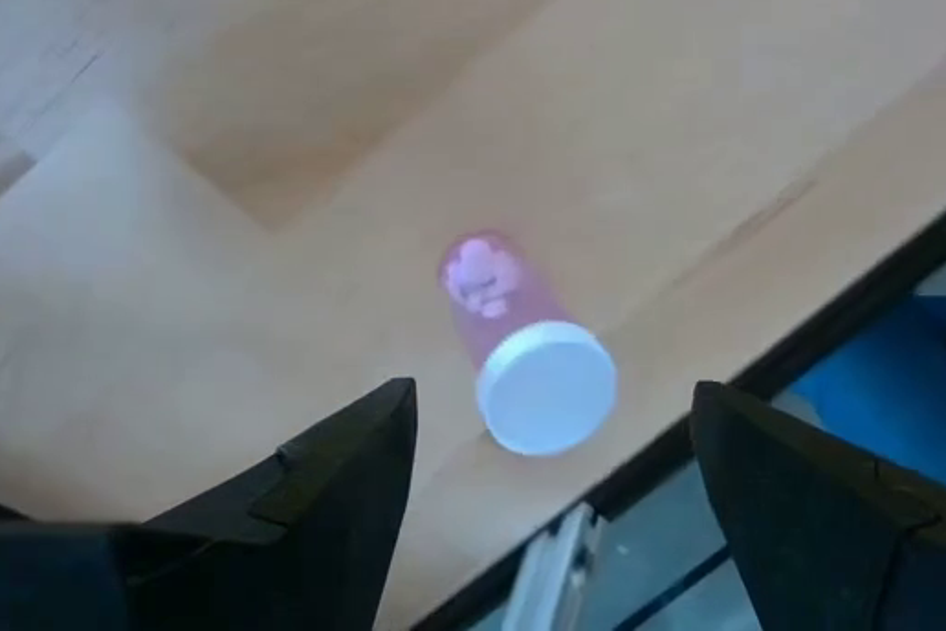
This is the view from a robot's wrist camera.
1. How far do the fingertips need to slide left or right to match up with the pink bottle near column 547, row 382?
left: 0.4 centimetres
